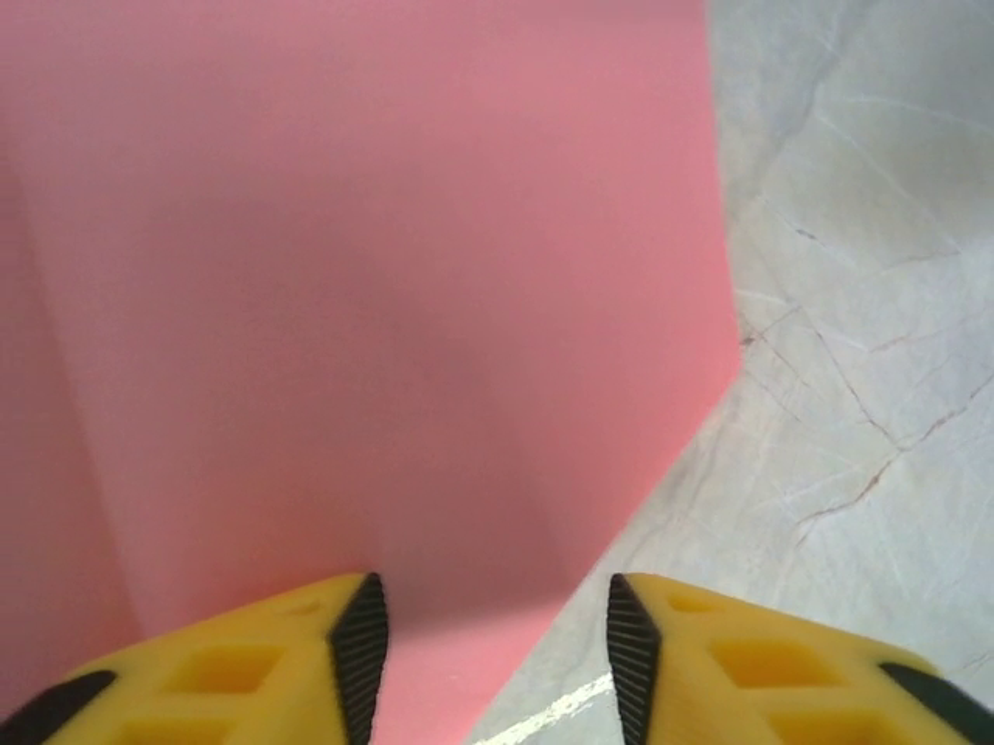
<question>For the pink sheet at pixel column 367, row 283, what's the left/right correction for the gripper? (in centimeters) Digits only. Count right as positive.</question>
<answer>-1.7</answer>
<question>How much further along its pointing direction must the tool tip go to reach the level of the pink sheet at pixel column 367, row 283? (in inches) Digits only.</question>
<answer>0.5</answer>
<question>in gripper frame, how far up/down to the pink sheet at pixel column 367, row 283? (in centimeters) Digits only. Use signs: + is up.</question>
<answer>4.7</answer>
